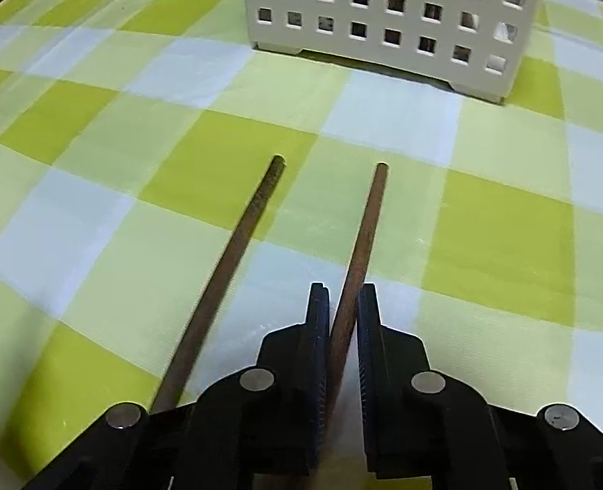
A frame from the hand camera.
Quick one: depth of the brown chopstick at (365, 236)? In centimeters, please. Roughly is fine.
15cm
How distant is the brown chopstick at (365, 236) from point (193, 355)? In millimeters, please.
71mm
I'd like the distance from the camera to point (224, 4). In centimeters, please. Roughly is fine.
26cm
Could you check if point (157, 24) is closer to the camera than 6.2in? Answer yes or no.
no
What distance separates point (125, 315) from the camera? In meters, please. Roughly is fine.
0.14m
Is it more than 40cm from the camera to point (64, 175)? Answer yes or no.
no
